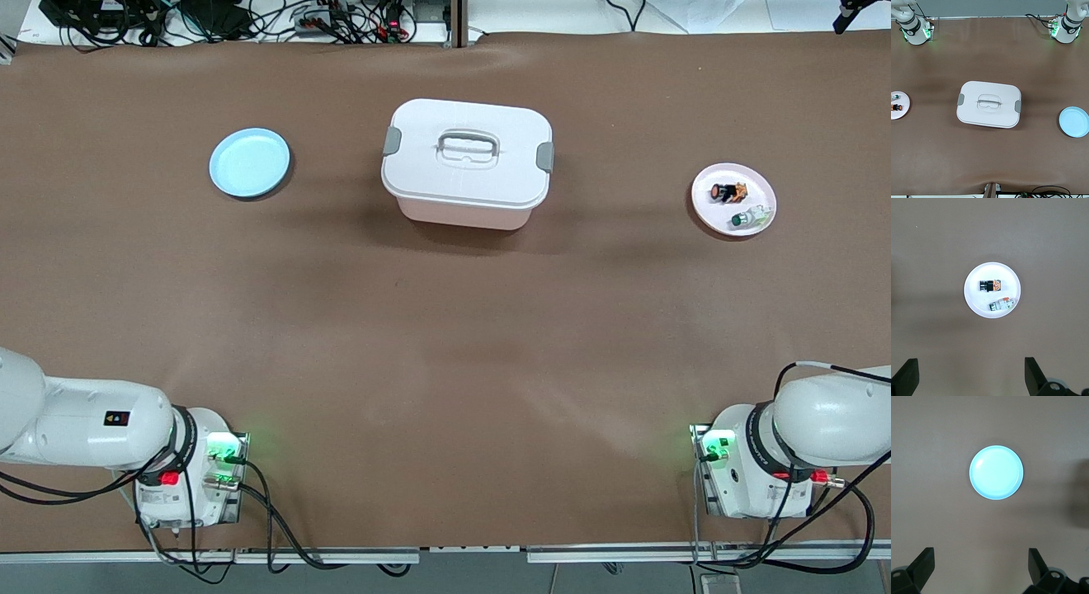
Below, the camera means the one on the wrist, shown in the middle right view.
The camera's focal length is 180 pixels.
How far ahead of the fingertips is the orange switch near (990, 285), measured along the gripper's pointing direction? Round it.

17 inches.

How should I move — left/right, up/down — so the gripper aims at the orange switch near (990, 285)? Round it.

Right: 1 inch, up: 2 inches.

